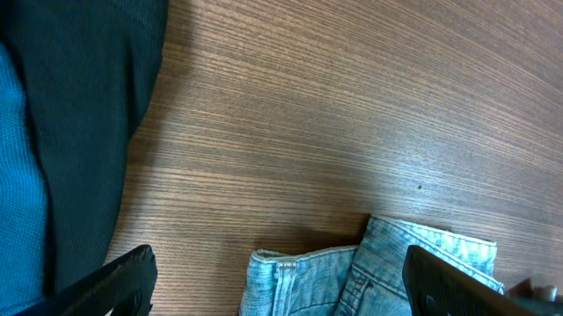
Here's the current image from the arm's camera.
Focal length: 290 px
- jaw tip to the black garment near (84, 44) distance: 4.5 in
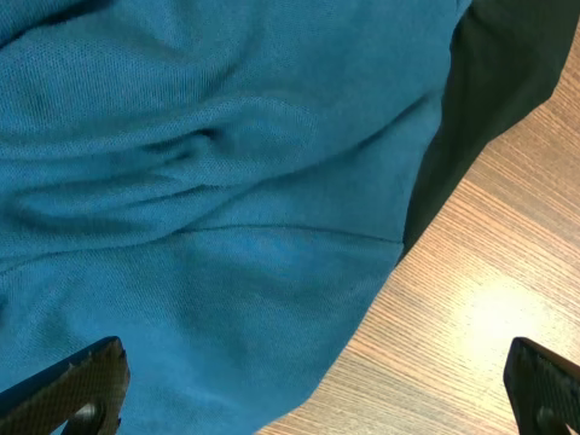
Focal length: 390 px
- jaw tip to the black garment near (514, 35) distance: 8.2 in
